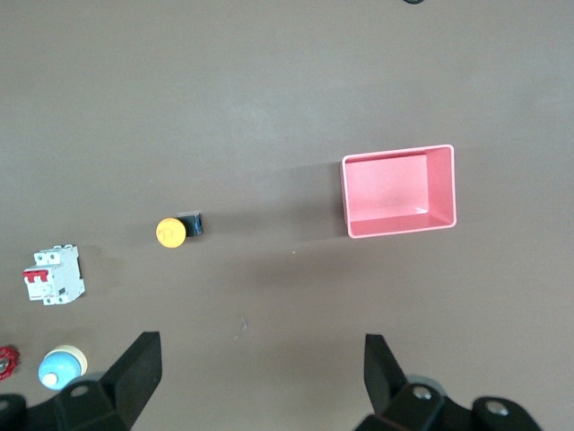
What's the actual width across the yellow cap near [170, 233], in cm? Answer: About 3.9 centimetres
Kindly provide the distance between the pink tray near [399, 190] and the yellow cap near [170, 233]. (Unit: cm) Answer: About 33.1 centimetres
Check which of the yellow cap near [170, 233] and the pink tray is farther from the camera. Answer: The pink tray
